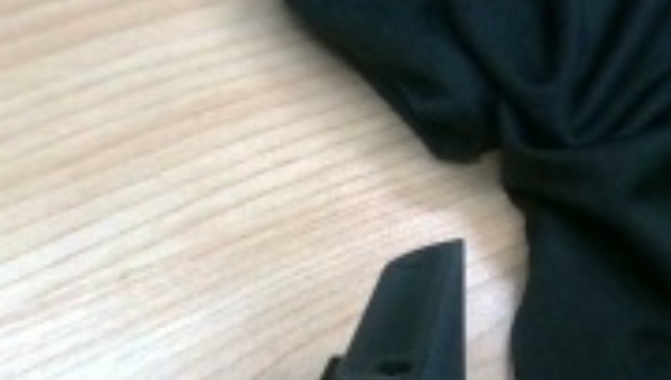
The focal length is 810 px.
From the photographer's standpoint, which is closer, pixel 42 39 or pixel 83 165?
pixel 83 165

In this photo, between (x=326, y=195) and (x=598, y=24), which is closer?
(x=326, y=195)

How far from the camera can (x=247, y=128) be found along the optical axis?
0.602 ft

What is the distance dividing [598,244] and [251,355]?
7.2 centimetres

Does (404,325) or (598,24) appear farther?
(598,24)

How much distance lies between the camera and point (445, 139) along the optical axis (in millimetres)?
178

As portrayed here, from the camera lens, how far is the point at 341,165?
0.178 m

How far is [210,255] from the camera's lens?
0.164 m

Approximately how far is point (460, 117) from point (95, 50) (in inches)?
3.21

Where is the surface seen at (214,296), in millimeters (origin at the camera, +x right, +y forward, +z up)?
(-22, 159, -20)

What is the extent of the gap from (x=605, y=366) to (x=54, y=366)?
0.323 feet

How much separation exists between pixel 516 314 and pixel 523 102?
4.9 centimetres

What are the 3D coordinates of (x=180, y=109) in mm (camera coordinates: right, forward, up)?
(-31, 186, 16)

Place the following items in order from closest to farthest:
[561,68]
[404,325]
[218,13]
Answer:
[404,325]
[561,68]
[218,13]

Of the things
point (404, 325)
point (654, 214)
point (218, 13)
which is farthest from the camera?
point (218, 13)

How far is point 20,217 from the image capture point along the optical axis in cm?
16.9

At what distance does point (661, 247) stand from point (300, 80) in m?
0.089

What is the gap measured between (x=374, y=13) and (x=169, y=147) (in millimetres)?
53

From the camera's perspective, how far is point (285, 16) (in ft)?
0.672

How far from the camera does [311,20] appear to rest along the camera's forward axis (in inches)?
7.58

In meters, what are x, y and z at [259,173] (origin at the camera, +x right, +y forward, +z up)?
(-0.015, 0.176, 0.003)

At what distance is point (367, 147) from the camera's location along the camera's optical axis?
0.181 m

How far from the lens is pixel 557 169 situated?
0.546 ft
